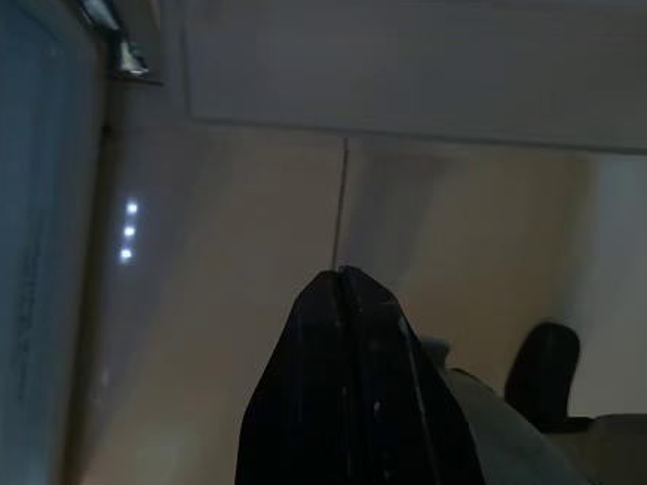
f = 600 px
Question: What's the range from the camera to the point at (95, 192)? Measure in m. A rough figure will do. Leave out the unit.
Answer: 0.62

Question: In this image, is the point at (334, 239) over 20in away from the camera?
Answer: yep

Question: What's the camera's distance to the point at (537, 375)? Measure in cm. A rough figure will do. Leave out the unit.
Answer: 69

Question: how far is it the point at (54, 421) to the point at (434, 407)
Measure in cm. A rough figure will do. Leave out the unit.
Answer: 62

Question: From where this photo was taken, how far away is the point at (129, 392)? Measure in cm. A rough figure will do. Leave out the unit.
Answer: 65

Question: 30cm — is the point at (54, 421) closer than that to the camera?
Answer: nope

